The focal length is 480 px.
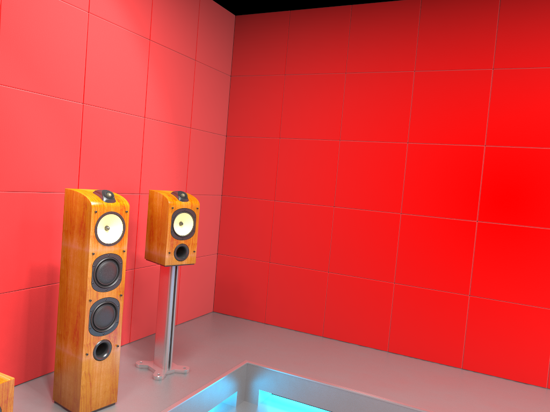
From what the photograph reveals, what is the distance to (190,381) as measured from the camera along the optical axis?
2.67 meters

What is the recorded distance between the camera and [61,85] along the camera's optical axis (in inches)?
99.0

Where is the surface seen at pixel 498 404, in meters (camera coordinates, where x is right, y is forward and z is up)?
(1.26, 2.69, -1.12)

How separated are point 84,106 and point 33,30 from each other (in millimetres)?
457

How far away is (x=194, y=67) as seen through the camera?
352cm

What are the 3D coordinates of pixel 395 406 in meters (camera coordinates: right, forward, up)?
(0.66, 2.61, -1.10)

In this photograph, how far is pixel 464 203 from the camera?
3186mm

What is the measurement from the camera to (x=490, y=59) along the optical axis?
10.2ft

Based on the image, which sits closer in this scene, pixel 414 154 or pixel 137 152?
pixel 137 152

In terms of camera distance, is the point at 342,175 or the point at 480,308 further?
the point at 342,175

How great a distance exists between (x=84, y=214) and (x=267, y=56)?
2.22 meters

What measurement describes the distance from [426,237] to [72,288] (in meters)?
2.27

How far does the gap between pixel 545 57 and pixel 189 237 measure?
2.45 m

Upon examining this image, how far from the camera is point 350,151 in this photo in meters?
3.53

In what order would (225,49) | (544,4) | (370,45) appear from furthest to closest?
(225,49)
(370,45)
(544,4)

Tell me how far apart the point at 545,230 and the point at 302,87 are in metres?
1.97

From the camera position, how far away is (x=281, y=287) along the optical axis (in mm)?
3789

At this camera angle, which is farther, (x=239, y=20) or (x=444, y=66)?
(x=239, y=20)

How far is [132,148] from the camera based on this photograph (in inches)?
119

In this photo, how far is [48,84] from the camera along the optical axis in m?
2.44

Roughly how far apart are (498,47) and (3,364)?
341cm

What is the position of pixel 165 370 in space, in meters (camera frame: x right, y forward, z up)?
(-0.63, 2.73, -0.95)

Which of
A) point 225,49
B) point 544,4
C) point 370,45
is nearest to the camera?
point 544,4
